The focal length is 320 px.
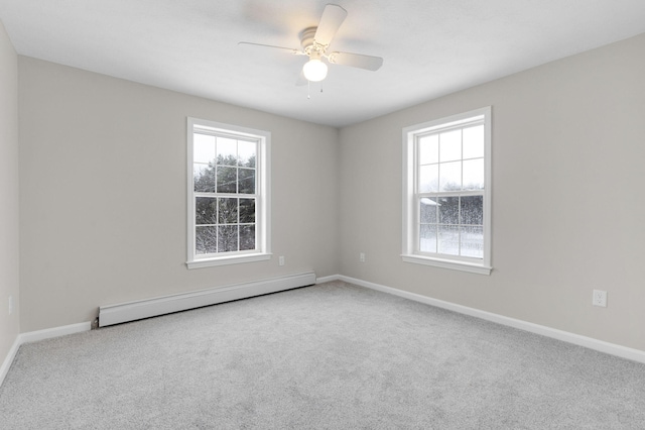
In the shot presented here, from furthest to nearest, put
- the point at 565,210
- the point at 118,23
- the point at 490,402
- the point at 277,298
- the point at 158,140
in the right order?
the point at 277,298 > the point at 158,140 > the point at 565,210 > the point at 118,23 > the point at 490,402

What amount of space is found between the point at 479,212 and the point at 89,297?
4.05 meters

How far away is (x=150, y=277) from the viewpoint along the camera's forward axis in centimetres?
345

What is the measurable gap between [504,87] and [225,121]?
3089 mm

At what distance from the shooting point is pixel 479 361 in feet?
7.91

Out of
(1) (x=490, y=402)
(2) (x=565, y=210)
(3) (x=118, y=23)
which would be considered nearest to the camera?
(1) (x=490, y=402)

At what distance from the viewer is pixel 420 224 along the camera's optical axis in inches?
163

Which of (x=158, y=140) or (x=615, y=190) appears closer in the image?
(x=615, y=190)

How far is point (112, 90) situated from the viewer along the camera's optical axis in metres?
3.18

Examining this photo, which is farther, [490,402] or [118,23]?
[118,23]

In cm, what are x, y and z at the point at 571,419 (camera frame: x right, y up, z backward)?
(136, -112, -176)

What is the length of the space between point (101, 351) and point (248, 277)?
1.82m

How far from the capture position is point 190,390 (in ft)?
6.66

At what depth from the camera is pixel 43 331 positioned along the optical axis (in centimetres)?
285

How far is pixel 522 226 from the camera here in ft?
10.1

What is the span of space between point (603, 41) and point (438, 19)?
1419 millimetres

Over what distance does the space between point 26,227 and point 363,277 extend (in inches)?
150

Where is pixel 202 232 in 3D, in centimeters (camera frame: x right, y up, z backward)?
(-146, -21, -390)

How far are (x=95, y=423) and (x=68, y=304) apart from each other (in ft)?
5.65

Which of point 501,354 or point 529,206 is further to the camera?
point 529,206

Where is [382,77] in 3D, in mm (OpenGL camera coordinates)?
(595, 1364, -3199)

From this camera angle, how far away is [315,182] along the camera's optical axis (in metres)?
4.88

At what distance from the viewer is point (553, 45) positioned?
2582mm
